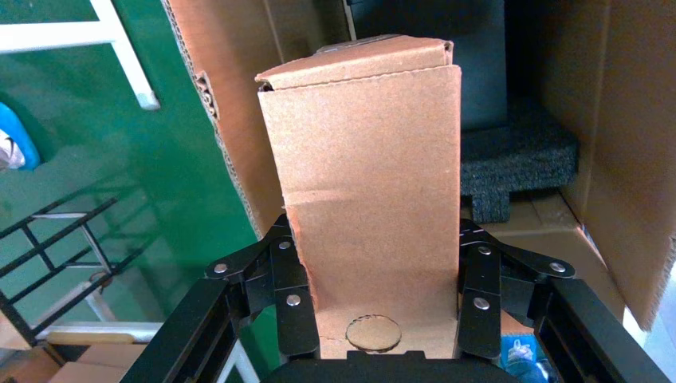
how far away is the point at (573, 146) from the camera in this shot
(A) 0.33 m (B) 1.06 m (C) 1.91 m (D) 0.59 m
A

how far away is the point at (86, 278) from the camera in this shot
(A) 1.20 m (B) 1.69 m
B

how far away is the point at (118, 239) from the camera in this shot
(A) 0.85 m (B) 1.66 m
B

